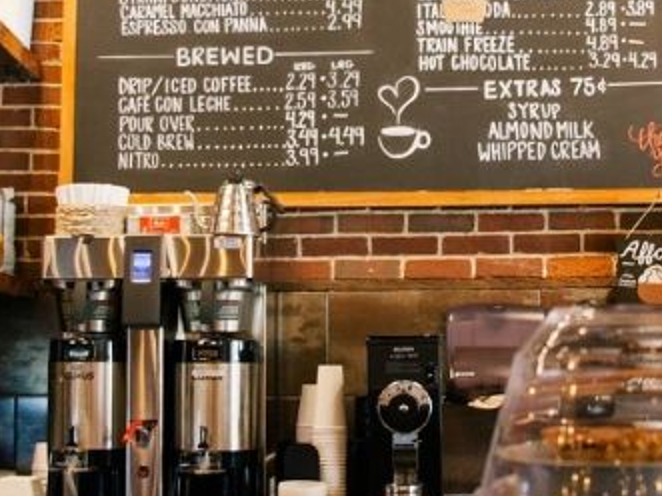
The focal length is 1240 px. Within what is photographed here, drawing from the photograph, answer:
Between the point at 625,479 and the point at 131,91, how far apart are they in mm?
2627

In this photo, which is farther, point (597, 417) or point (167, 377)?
point (167, 377)

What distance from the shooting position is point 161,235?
10.2 ft

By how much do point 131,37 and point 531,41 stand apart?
3.92ft

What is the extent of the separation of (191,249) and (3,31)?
86 centimetres

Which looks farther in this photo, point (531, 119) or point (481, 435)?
point (531, 119)

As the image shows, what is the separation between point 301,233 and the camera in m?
3.68

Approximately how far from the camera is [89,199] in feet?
10.9

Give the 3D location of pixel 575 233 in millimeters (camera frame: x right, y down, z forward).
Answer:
(718, -45, 3631)

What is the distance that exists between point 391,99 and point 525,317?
81 cm

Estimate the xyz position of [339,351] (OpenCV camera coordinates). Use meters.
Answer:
(0.02, 0.30, 3.60)

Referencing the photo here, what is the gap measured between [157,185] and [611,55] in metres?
1.39

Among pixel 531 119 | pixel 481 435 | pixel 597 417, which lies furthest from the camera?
pixel 531 119

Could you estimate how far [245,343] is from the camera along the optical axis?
121 inches

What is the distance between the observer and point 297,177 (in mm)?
3651

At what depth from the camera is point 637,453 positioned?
1.37 meters

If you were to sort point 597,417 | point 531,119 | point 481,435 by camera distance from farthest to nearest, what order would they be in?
point 531,119, point 481,435, point 597,417

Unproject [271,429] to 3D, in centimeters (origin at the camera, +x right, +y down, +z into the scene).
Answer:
(-17, 51, 357)

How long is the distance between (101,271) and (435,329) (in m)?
1.02

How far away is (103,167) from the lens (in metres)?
3.68

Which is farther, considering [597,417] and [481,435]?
[481,435]

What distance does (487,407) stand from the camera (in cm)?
311

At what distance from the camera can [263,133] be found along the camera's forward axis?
144 inches
